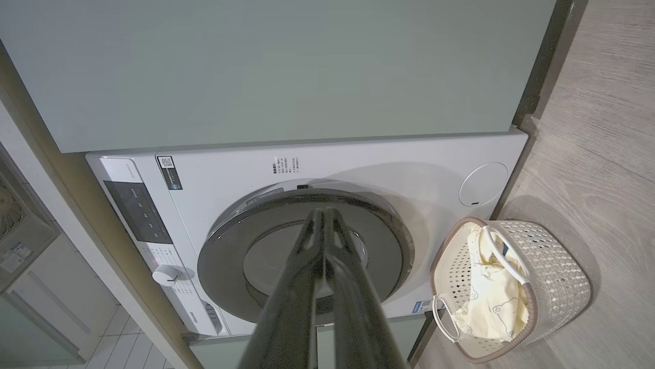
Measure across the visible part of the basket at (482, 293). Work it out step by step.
True size ≈ 31.0 cm
Edge pixels: (438, 326), (556, 240)
Size in the image = √((556 - 438)² + (326 - 240)²) = 146 px
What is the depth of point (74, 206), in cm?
41.1
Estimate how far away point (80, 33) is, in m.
0.307
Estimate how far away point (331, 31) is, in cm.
34.0
